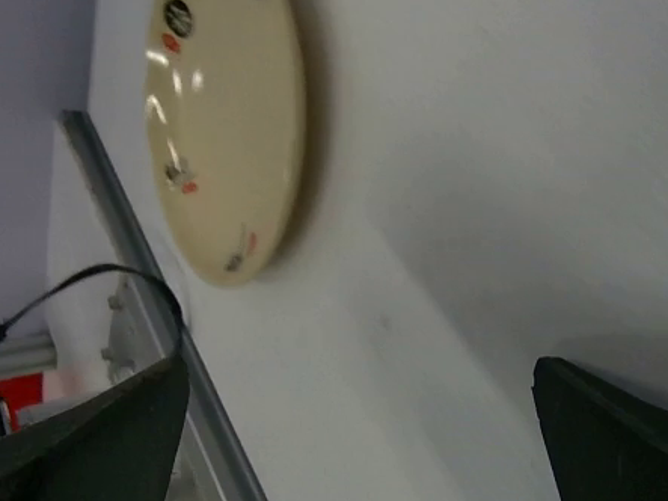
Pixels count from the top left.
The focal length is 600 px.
On which side, left or right, of the fingers is the cream plate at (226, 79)?
(1) right
(2) left
Answer:
2
On which side, left or right, of the fingers is the metal rail at (222, 450)?
(1) left
(2) right
Answer:
1
How far past the fingertips, in the pointing direction, is the cream plate?
(1) 0.275 m
(2) 0.492 m
(3) 0.086 m
(4) 0.153 m
Answer:
4
i need the depth for the metal rail at (222, 450)
(1) 0.323 m
(2) 0.213 m
Answer:
1
